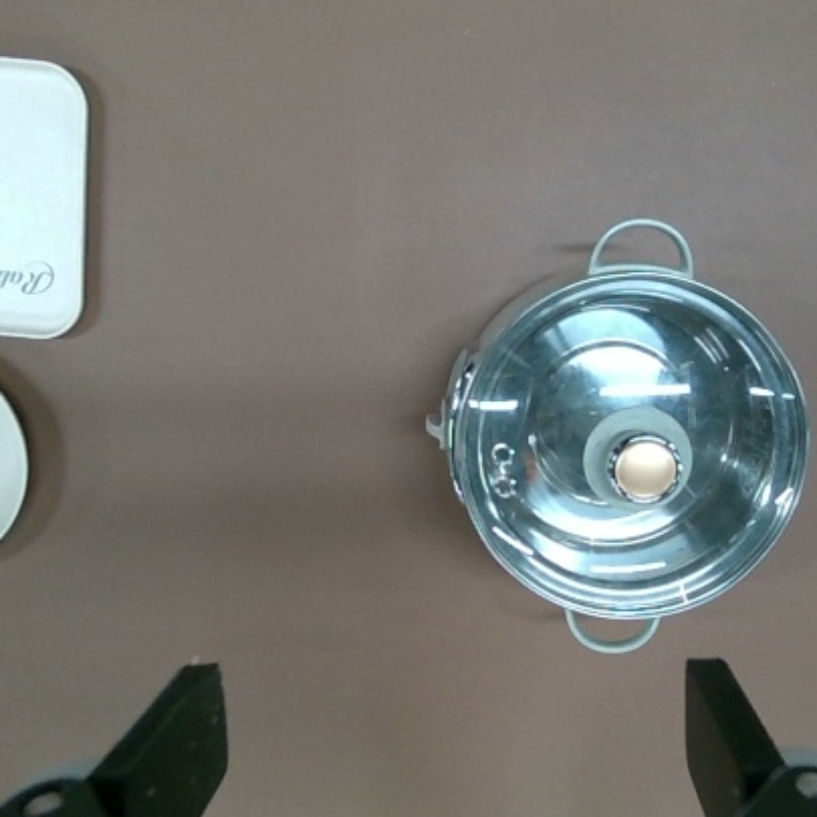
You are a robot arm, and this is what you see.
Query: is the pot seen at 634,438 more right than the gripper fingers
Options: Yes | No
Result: Yes
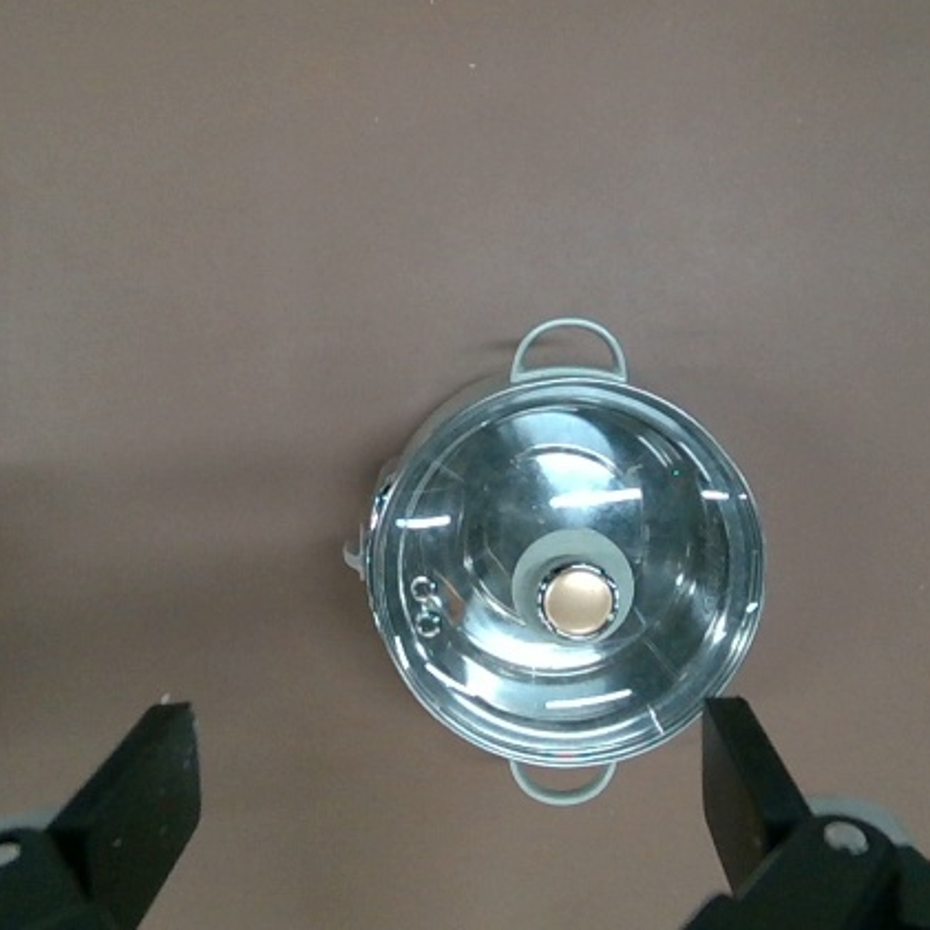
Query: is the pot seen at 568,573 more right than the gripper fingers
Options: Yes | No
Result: Yes
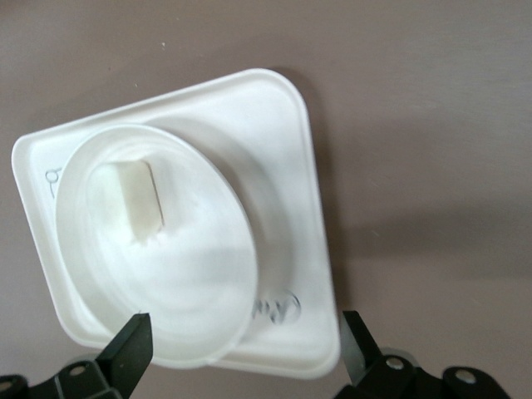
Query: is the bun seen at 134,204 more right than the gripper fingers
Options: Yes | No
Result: No
